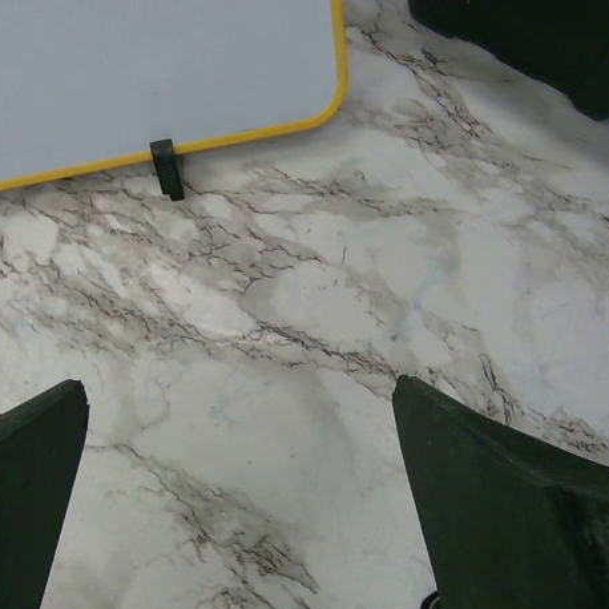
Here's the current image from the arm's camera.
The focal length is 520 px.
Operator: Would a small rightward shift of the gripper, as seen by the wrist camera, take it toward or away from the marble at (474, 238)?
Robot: Toward
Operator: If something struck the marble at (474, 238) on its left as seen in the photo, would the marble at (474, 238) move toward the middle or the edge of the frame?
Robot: The edge
